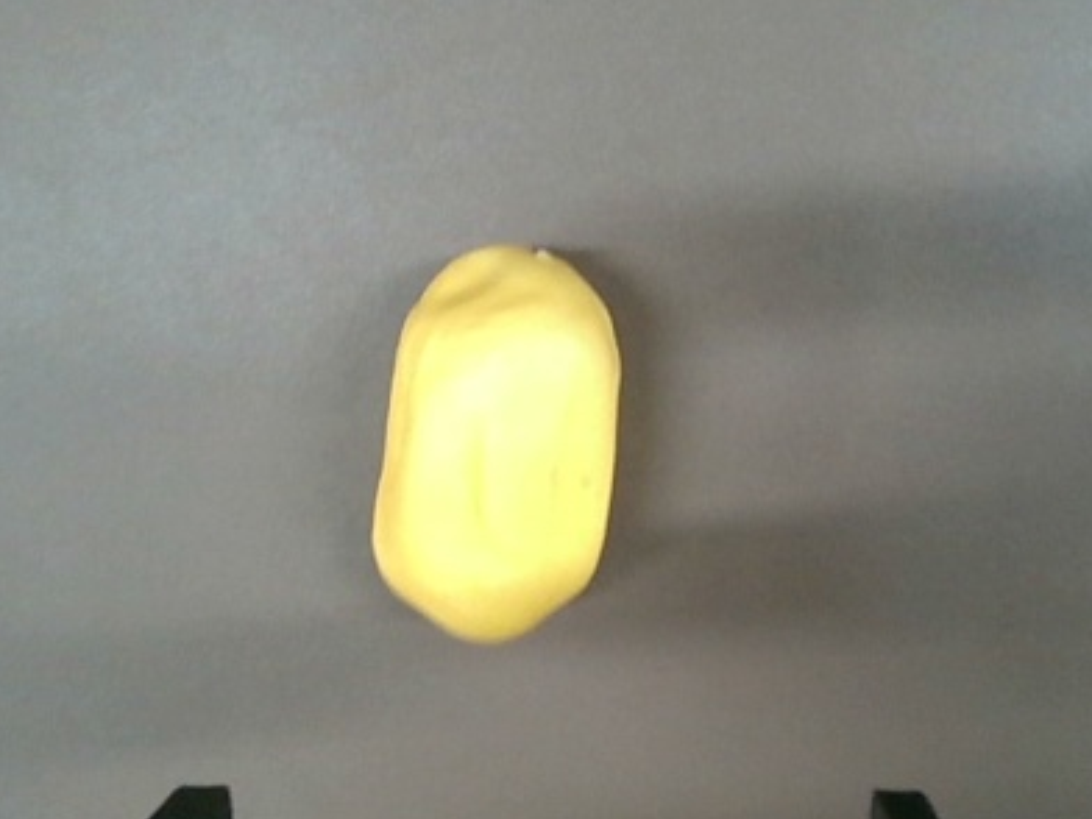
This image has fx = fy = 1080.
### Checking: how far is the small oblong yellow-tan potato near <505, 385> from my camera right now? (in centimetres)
It's about 23.2 cm away.

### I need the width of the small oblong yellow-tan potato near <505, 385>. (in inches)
I'd say 2.0 in.

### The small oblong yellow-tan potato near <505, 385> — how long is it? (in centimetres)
Around 9.0 cm long.

